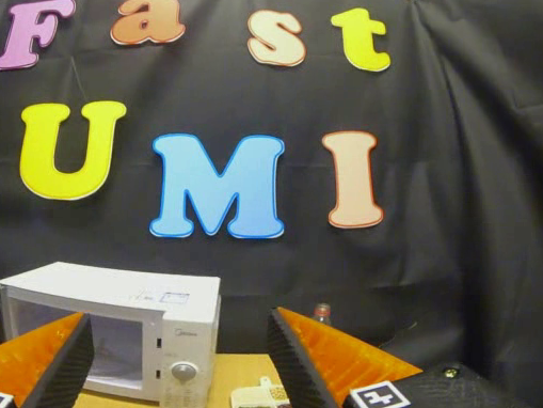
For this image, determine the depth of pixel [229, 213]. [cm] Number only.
88
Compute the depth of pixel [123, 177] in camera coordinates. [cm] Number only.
82
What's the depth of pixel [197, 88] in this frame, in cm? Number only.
89
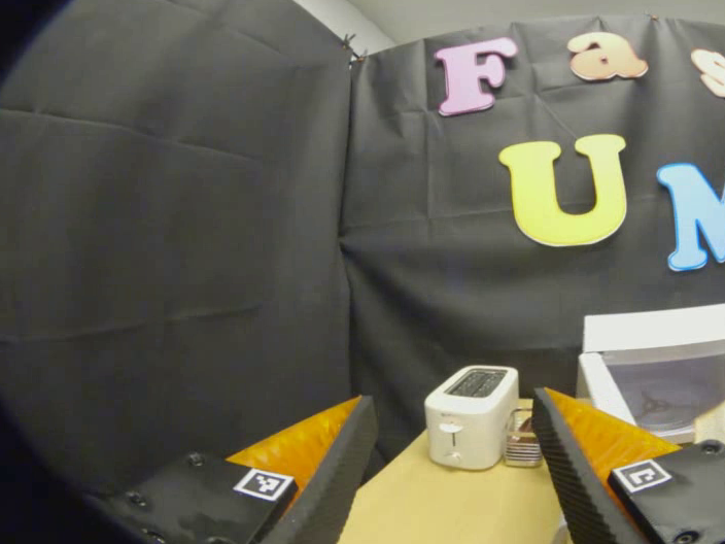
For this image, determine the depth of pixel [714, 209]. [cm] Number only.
47
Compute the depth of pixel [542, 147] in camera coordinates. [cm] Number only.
75
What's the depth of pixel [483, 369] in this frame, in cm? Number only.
66
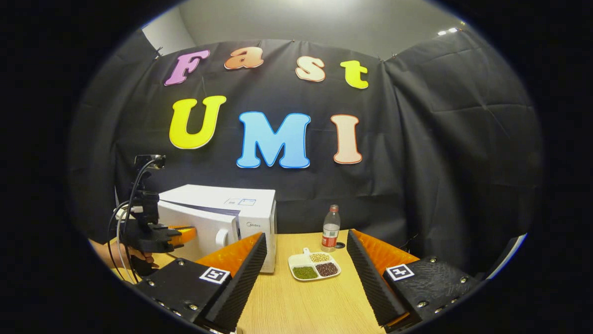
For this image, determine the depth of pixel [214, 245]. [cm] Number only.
30
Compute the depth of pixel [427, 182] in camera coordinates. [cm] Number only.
62
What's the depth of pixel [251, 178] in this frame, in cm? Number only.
71
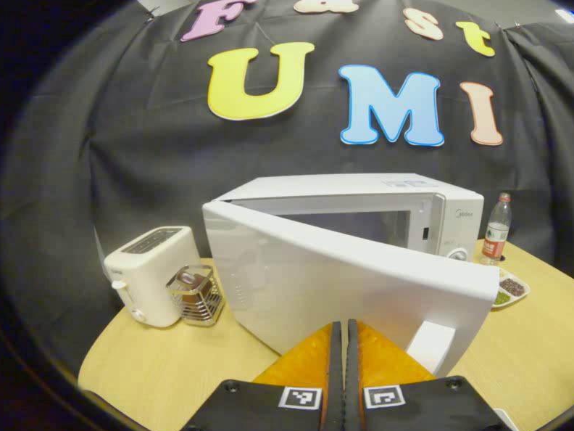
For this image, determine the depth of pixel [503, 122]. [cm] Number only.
56
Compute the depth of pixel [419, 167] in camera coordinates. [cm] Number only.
67
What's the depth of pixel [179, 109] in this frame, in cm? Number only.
64
